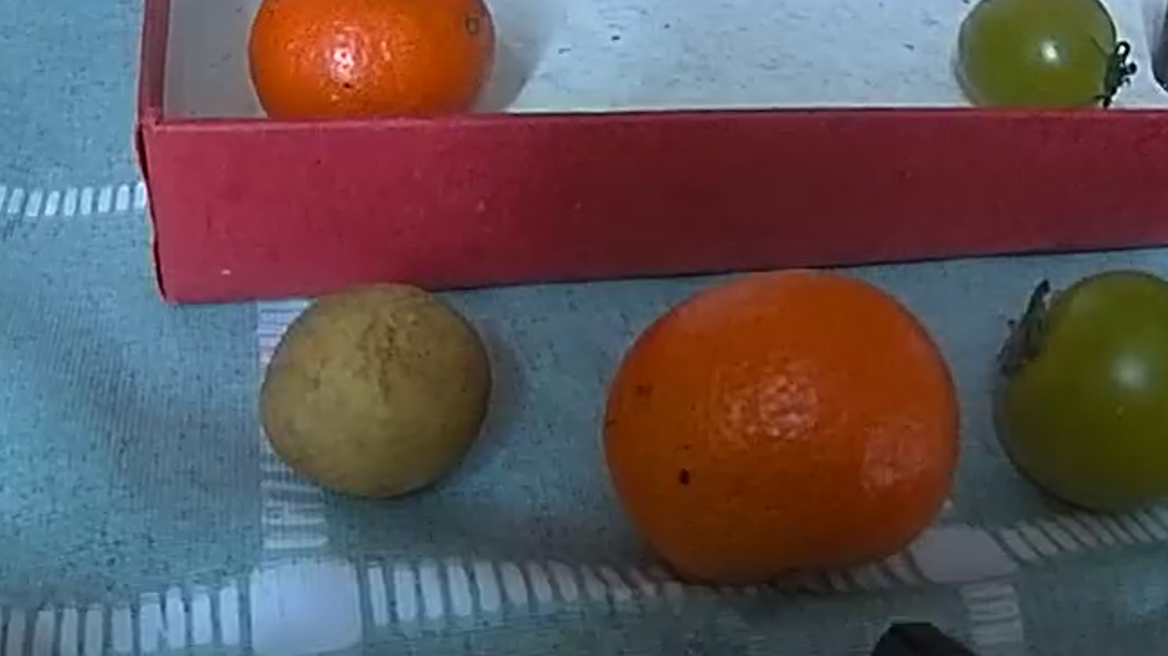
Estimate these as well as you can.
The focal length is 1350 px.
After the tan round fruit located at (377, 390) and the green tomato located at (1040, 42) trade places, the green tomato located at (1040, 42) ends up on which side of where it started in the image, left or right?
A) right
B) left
B
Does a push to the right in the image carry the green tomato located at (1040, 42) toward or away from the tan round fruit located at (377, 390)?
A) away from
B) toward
A
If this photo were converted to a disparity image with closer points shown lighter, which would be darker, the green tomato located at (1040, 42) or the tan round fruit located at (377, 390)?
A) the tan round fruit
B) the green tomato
B
